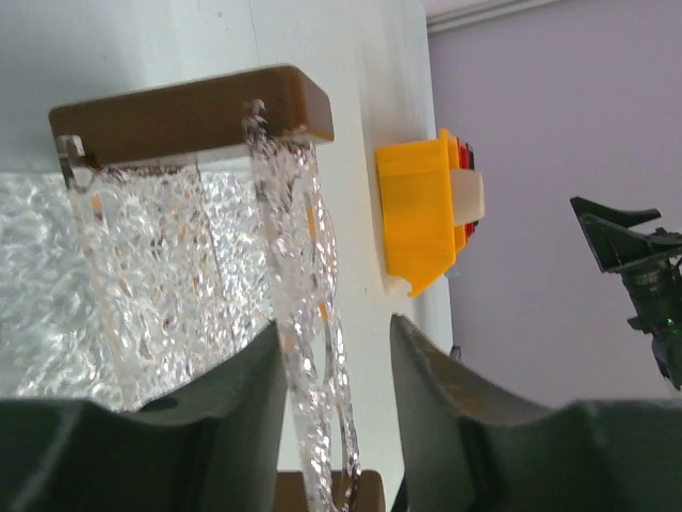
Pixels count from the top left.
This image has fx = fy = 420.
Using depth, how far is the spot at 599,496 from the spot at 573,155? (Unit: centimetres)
That's roughly 96.7 cm.
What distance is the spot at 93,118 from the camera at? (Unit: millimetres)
The spot at 93,118 sits about 115 mm away.
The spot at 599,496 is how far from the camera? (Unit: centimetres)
The camera is 3.3 cm from the spot at 599,496.
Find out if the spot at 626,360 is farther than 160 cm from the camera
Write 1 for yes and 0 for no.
0
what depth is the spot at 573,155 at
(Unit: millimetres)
It's roughly 853 mm from the lens.
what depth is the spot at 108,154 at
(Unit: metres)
0.118 m from the camera.
